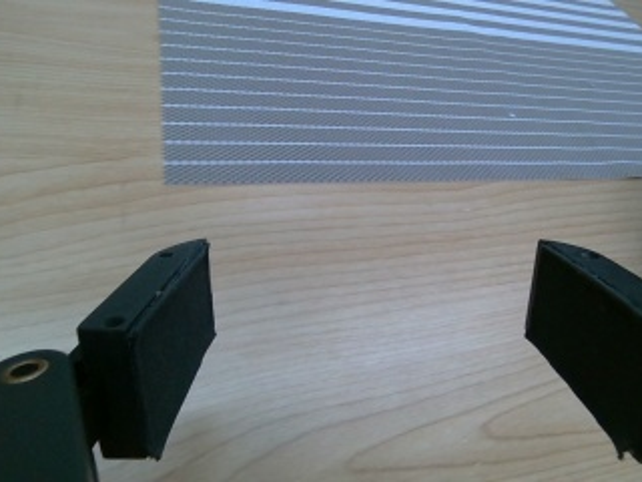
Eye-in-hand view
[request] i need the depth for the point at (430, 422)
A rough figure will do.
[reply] I'd say 145 mm.
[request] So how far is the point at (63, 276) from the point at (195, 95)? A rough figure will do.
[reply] Roughly 110 mm.
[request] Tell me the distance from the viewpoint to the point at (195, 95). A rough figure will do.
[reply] Its depth is about 216 mm.
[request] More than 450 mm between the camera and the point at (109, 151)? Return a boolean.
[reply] false
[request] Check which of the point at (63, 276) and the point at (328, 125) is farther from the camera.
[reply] The point at (328, 125), I'd say.
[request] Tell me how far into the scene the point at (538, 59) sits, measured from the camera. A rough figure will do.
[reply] Estimated at 325 mm.
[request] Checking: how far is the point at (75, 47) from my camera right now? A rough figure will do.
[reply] Depth: 217 mm.
